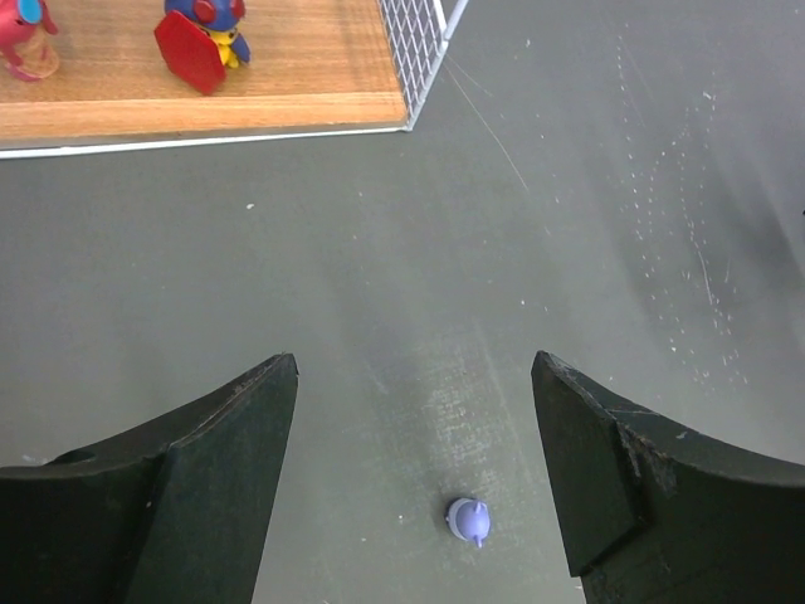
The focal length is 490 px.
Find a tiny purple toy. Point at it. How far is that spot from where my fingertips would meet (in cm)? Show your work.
Where the fingertips would meet: at (412, 366), depth ≈ 14.9 cm
Tiny purple toy: at (468, 519), depth ≈ 24.1 cm
Forward = object depth - fingertip depth = 24.1 - 14.9 = 9.2 cm
Right of the fingertips ≈ 2.8 cm
Down from the fingertips ≈ 8.7 cm
Straight-line distance = √(forward² + right² + down²) = √(9.2² + 2.8² + 8.7²) = 13.0 cm
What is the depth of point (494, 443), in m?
0.275
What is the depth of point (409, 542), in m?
0.249
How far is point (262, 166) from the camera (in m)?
0.279
